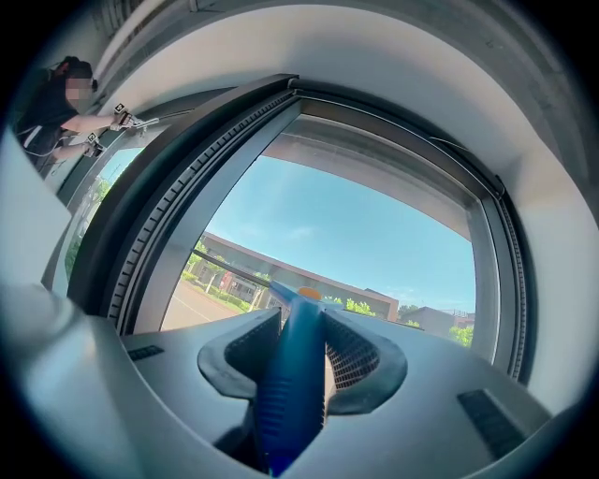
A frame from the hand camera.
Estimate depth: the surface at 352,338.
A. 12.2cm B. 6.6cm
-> B
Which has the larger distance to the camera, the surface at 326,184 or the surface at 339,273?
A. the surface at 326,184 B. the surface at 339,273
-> A
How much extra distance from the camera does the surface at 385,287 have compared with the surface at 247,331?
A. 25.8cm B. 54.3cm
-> A
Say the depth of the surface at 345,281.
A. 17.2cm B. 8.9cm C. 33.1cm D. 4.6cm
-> C
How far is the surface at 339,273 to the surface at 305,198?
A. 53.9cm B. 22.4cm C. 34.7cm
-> B
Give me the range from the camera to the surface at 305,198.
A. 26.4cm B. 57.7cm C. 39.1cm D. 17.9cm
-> C
